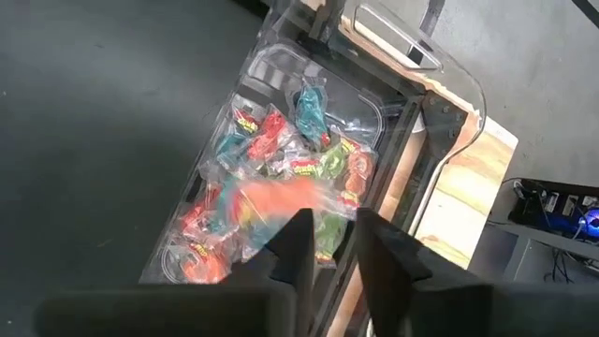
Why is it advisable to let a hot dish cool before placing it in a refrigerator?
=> A hot dish can warm the refrigerator's interior and the other food stored within it.
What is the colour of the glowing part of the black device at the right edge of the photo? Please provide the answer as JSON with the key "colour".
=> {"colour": "blue"}
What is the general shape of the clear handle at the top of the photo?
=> A rounded rectangular loop
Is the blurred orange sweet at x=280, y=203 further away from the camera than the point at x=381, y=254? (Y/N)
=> Y.
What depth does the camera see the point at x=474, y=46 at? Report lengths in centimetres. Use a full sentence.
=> The point at x=474, y=46 sits 142.3 cm from the camera.
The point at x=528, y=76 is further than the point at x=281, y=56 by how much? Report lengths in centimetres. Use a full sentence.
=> Depth-wise, the point at x=528, y=76 exceeds the point at x=281, y=56 by 131.3 cm.
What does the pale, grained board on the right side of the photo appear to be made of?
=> Wood
